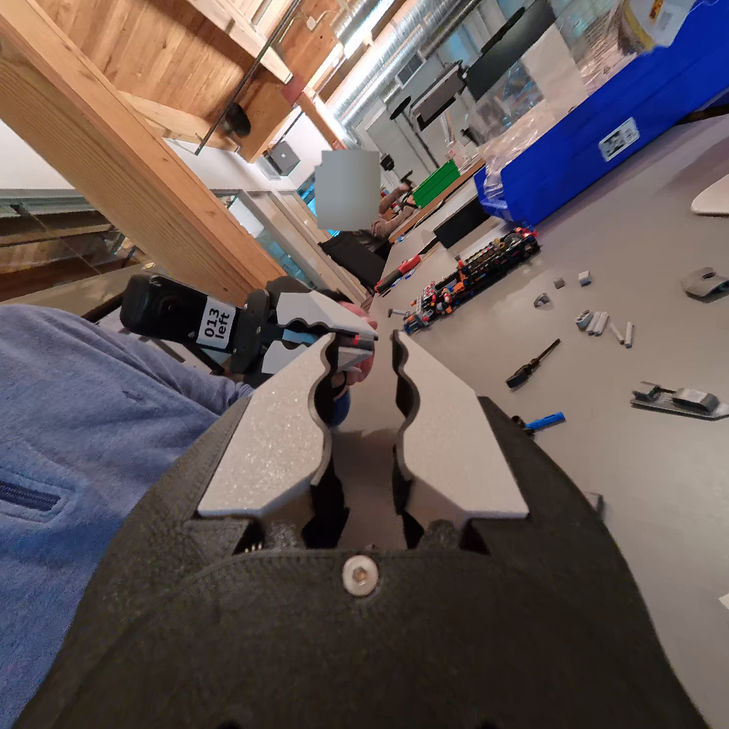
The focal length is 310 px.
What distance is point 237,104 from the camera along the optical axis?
426.8cm

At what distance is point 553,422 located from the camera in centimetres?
20.5

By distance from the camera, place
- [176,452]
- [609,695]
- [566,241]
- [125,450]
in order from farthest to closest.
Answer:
[566,241]
[176,452]
[125,450]
[609,695]

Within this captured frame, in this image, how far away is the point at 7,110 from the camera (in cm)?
63.7

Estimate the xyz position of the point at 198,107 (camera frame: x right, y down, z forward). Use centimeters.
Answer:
(-213.3, -329.9, 392.8)

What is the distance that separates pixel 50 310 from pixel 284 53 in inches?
220.60

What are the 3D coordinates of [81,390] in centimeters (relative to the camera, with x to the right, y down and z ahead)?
(-26.6, 2.4, 28.8)

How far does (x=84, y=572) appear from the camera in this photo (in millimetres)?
206

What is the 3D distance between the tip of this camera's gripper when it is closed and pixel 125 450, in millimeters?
266

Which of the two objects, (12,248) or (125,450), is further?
(12,248)

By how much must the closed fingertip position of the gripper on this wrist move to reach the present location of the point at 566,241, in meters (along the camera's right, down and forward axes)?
(0.248, -0.137, 0.225)

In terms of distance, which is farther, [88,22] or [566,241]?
[88,22]

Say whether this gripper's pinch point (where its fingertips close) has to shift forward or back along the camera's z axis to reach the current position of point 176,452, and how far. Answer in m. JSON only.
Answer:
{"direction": "forward", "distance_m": 0.158}

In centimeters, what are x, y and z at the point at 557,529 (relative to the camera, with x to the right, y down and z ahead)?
(3.8, 3.2, 6.0)

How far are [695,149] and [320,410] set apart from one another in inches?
19.83

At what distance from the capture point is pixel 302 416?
0.281 ft

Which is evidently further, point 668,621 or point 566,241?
point 566,241

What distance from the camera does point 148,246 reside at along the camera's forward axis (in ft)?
2.444

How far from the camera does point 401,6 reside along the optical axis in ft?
15.153

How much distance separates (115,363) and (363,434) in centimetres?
28.4

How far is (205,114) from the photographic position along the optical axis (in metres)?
4.090

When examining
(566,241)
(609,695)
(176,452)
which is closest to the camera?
(609,695)

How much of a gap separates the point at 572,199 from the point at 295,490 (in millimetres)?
582

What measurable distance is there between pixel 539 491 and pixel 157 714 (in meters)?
0.072

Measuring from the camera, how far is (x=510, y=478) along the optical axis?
0.229 feet

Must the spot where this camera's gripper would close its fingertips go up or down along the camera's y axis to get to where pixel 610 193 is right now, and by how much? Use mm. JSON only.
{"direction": "up", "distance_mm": 202}

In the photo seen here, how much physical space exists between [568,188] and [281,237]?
4739mm
